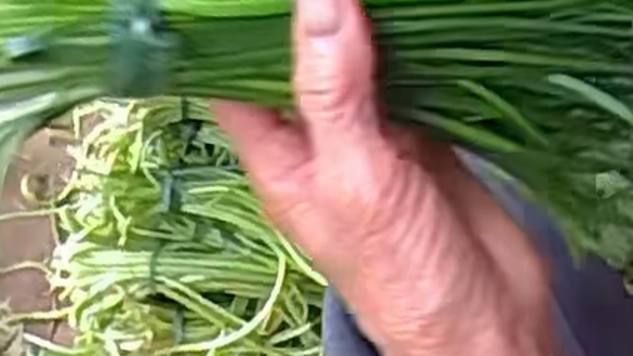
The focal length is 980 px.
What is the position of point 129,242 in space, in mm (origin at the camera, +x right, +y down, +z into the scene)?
(-150, 52, 793)

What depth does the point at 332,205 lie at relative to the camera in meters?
0.262

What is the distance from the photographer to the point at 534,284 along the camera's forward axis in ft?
0.925

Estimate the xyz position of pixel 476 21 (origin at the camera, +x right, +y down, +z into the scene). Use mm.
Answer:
(46, -45, 279)

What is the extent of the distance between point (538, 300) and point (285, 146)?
8.6 cm

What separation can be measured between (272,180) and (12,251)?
77.5cm

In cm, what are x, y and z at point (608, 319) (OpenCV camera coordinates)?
(12.7, 6.2, 42.2)

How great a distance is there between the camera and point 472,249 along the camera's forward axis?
0.267 metres

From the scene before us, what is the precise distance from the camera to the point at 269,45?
0.267m

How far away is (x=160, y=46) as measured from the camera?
0.256 m

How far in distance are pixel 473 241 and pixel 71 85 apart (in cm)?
11.8

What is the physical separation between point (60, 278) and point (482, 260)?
1.928 feet

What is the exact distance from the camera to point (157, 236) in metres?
0.794

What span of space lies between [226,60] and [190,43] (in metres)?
0.011

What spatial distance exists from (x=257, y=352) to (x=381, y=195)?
558 mm

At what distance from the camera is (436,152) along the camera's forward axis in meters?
0.316

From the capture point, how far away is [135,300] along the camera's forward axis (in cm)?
79.4

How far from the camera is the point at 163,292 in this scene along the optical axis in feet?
2.591
